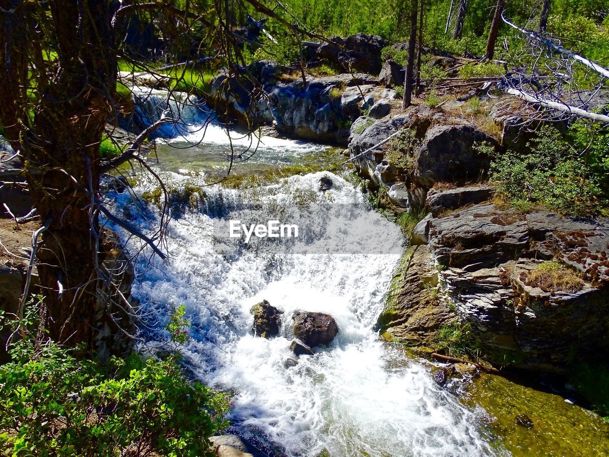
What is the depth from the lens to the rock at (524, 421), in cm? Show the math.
Edge pixels: (515, 418), (533, 425)
Physical size across the line of sight ≈ 33.4 cm
Apparent size = sqrt((533 - 515)^2 + (425 - 418)^2) = 19 px
Focal length ≈ 340 px
Depth = focal length * physical size / apparent size = 340 * 33.4 / 19 = 597.7 cm
